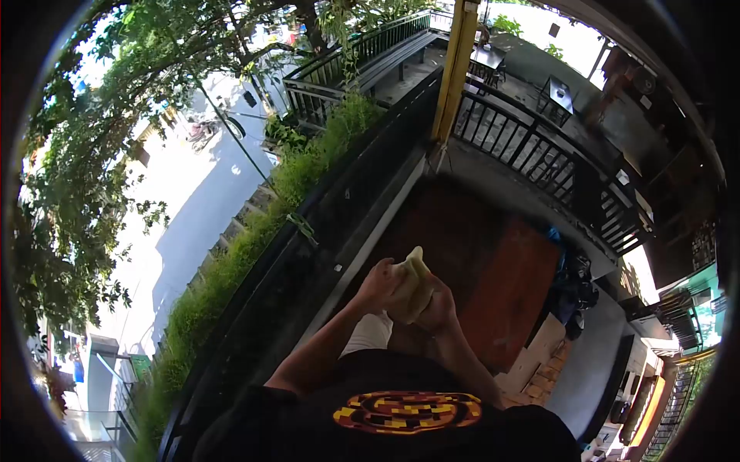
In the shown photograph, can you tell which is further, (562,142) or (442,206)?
(562,142)

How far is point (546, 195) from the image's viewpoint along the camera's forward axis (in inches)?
53.22

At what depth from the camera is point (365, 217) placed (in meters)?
1.270

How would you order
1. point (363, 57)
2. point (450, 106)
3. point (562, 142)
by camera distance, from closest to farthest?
point (450, 106) → point (562, 142) → point (363, 57)

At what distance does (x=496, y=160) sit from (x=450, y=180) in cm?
37.4

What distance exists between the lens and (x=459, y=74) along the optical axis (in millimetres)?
955

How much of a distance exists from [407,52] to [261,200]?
3.176 meters

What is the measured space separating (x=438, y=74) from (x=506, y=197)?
909 mm

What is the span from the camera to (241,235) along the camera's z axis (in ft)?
4.578

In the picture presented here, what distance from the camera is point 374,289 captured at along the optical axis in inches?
20.70

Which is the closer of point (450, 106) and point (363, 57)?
point (450, 106)

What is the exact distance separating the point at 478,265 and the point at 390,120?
1.073m

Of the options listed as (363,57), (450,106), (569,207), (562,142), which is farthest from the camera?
(363,57)

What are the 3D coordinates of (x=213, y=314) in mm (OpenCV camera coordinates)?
(-906, 454, 1089)

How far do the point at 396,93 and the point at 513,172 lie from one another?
2.641m

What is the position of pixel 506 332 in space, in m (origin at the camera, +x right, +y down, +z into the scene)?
(0.838, 0.597, 1.206)

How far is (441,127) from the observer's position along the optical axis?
1299 mm

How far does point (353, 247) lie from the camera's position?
126.8 centimetres

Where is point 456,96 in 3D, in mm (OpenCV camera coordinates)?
(474, -778, 1096)

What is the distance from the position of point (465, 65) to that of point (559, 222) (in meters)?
1.257

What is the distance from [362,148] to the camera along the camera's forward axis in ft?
3.039

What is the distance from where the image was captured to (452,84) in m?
1.020
